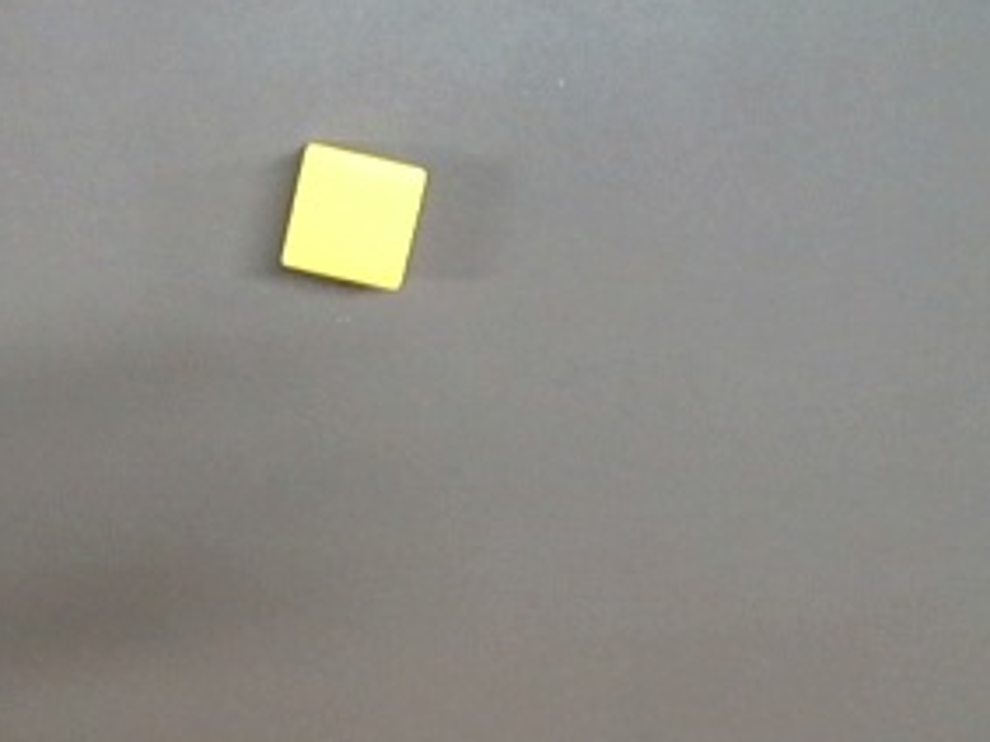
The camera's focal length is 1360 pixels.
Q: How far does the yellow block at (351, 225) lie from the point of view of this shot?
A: 56.1 centimeters
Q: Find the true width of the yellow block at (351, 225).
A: 5.1 centimeters
